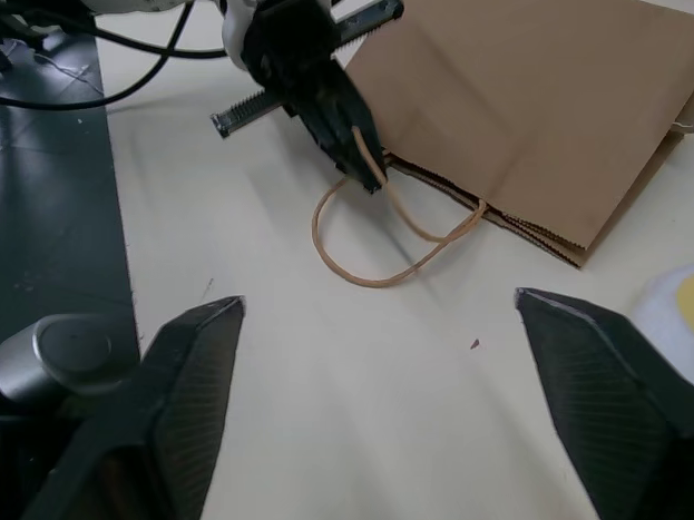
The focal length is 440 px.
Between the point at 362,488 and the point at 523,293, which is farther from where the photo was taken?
the point at 362,488

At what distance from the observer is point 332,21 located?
0.22 m

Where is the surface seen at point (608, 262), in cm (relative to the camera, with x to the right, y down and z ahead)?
(14.8, 0.1, 24.8)

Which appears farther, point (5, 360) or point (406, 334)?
point (5, 360)

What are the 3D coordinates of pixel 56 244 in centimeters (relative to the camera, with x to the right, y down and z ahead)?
(-78.5, -4.2, 116.3)

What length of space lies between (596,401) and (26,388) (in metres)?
0.41

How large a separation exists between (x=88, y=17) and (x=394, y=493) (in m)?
0.34

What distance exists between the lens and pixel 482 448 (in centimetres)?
19.7

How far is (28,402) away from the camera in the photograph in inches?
13.25

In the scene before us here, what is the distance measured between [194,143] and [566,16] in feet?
0.85

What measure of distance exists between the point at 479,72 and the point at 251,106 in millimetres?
150

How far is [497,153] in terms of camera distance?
0.27 m

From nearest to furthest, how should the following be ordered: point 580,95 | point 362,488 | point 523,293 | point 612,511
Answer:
point 612,511, point 523,293, point 362,488, point 580,95

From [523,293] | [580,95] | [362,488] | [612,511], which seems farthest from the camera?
[580,95]

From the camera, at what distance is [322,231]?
271 millimetres

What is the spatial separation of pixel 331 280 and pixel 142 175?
15.7 cm

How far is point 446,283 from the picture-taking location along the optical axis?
246 mm

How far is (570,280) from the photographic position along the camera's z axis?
0.796 ft

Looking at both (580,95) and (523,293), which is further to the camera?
(580,95)

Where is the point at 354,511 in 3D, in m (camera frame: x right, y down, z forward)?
(0.003, 0.108, 0.186)

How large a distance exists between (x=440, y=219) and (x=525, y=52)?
121 millimetres

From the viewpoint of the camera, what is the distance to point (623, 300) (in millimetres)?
234

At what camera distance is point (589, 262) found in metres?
0.25
